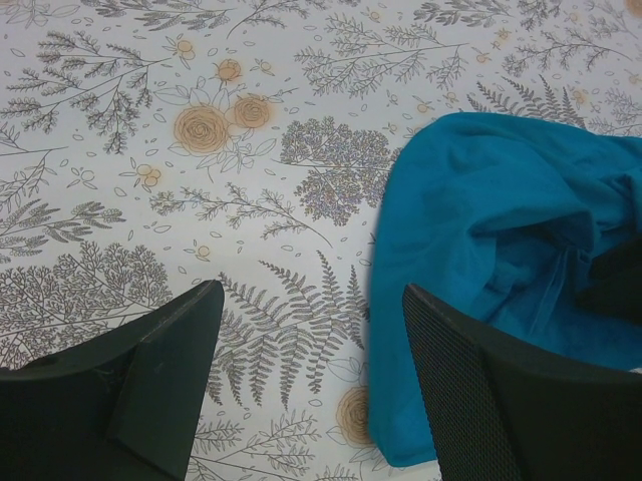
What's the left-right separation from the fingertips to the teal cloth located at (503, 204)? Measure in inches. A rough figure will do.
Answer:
Right 5in
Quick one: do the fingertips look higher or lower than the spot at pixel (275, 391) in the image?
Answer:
Higher
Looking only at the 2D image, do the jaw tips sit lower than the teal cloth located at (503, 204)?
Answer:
Yes
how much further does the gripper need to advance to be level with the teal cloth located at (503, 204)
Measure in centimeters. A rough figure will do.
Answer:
Approx. 10cm
